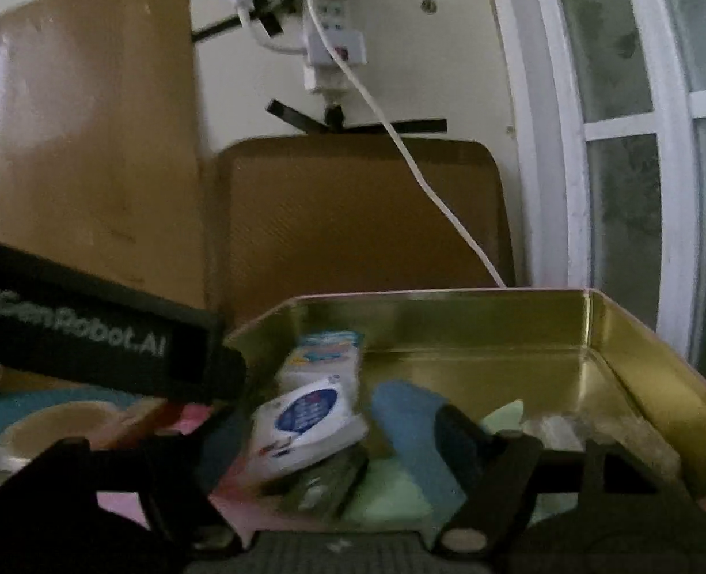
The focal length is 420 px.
Input: Tell me if pixel (29, 93) is beyond 800 millimetres from the camera.
Output: no
Input: Between pixel (125, 256) and pixel (348, 347), which is nearer the lens?
Output: The nearer one is pixel (348, 347).
Input: For pixel (338, 368) and pixel (493, 182), whose distance to the camera is larger?
Output: Pixel (493, 182), it's more distant.
Input: Estimate the camera's range to pixel (46, 108). In mm, please. No need to be exact.
Output: Its depth is about 415 millimetres.
Input: How far off is pixel (499, 89) from whoever took this picture in mm? No need to be exact.
Output: The camera is 520 millimetres from pixel (499, 89).
